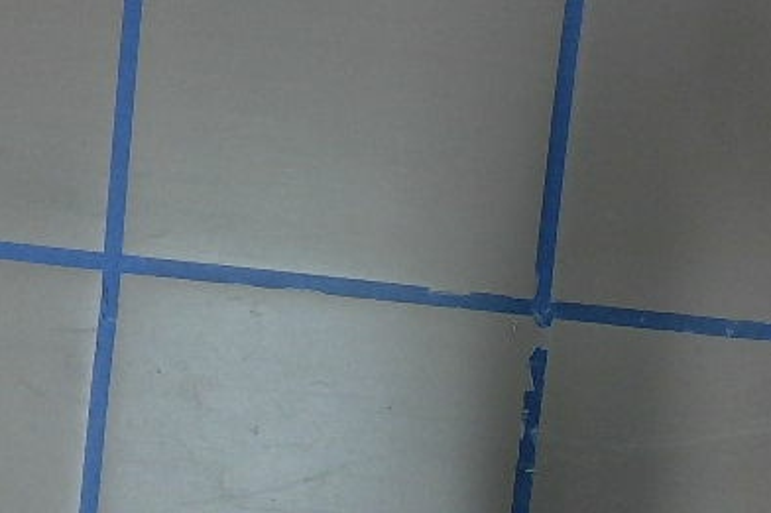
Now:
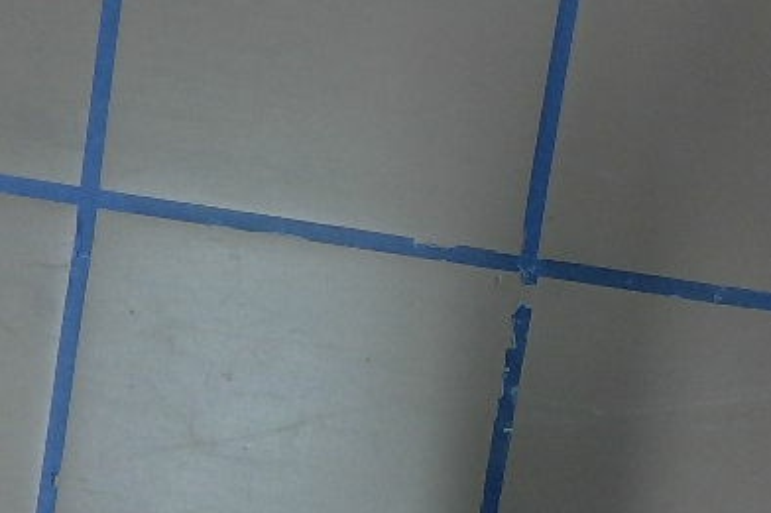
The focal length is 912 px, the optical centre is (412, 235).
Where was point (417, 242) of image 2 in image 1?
[433, 291]
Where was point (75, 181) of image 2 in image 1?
[99, 248]
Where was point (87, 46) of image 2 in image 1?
[105, 116]
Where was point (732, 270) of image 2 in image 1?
[743, 304]
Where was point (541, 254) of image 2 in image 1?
[554, 297]
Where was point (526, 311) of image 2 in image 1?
[541, 353]
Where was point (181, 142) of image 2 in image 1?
[199, 205]
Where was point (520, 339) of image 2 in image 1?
[537, 380]
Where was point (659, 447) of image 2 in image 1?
[680, 481]
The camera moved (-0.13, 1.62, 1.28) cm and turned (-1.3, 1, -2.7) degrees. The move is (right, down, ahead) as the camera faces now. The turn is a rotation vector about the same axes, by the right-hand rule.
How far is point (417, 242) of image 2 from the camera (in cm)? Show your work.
In image 1: (433, 291)
Lens distortion: small
Corrected for the turn = (433, 291) rotated by (1.3, -1, 2.7) degrees = (415, 271)
Parallax in y = 271 - 242 = 29 px
Pixels from centre = 271 - 235 = 36 px
Depth = (focal length · move down - pixels from centre · move ahead) / parallax = (912 · 1.62 - 36 · 1.28) / 29 = (1477.44 - 46.08) / 29 = 1431.36 / 29 = 49.4 cm
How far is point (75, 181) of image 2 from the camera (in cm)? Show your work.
In image 1: (99, 248)
Lens distortion: small
Corrected for the turn = (99, 248) rotated by (1.3, -1, 2.7) degrees = (81, 212)
Parallax in y = 212 - 181 = 31 px
Pixels from centre = 212 - 235 = -23 px
Depth = (focal length · move down - pixels from centre · move ahead) / parallax = (912 · 1.62 - (-23) · 1.28) / 31 = (1477.44 - (-29.44)) / 31 = 1506.88 / 31 = 48.6 cm
